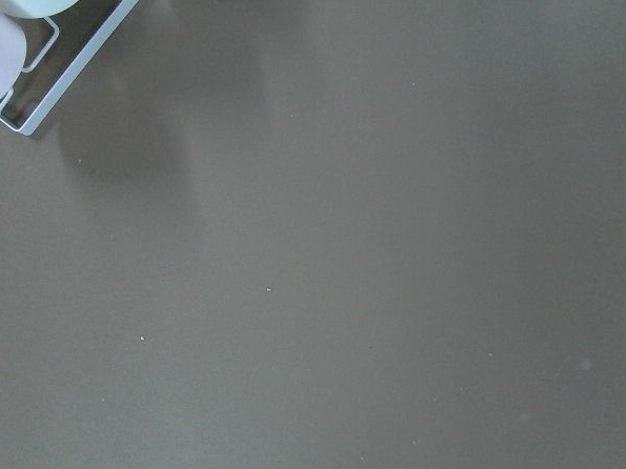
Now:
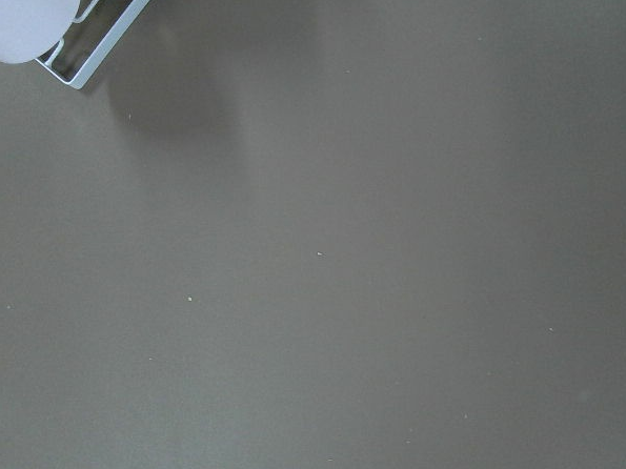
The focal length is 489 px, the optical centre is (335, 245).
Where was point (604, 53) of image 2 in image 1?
[527, 96]
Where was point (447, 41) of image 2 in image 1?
[383, 87]
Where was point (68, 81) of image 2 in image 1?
[18, 128]
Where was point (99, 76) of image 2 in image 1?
[49, 123]
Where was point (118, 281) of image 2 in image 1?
[69, 323]
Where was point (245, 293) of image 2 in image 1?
[197, 331]
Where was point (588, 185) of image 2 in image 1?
[518, 218]
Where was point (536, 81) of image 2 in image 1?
[466, 123]
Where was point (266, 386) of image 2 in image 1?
[220, 422]
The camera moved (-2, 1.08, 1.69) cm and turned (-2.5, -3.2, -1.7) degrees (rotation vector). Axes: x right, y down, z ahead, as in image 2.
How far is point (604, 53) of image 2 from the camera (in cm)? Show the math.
Match in image 1: (527, 96)
Lens distortion: small
Corrected for the turn = (527, 96) rotated by (2.5, 3.2, 1.7) degrees = (567, 75)
Shift in x = 567 - 604 = -37 px
Pixels from centre = 567 - 335 = 232 px
Depth = (focal length × move right - pixels from centre × move ahead) / shift = (489 × (-2) - 232 × 1.69) / (-37) = (-978 - 392.08) / (-37) = -1370.08 / (-37) = 37.0 cm
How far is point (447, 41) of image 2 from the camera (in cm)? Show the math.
Match in image 1: (383, 87)
Lens distortion: small
Corrected for the turn = (383, 87) rotated by (2.5, 3.2, 1.7) degrees = (417, 64)
Shift in x = 417 - 447 = -30 px
Pixels from centre = 417 - 335 = 82 px
Depth = (focal length × move right - pixels from centre × move ahead) / shift = (489 × (-2) - 82 × 1.69) / (-30) = (-978 - 138.58) / (-30) = -1116.58 / (-30) = 37.2 cm
